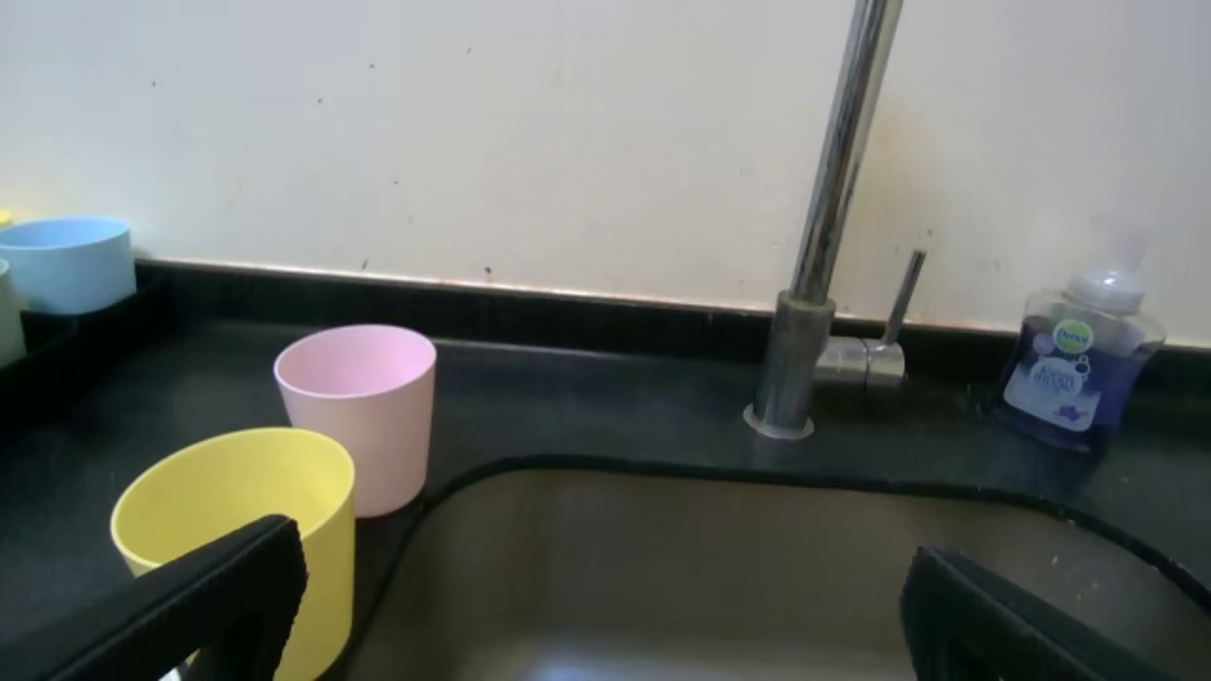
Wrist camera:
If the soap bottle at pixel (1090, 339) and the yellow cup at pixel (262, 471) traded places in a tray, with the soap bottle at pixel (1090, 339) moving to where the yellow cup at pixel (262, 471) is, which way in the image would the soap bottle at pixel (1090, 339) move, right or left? left
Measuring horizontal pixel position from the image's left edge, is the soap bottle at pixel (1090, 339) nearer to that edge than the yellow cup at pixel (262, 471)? no
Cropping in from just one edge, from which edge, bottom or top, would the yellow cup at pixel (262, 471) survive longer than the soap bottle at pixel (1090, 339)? top
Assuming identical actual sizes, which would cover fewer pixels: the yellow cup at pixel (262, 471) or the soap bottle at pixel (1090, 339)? the soap bottle
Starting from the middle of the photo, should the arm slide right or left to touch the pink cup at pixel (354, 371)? left
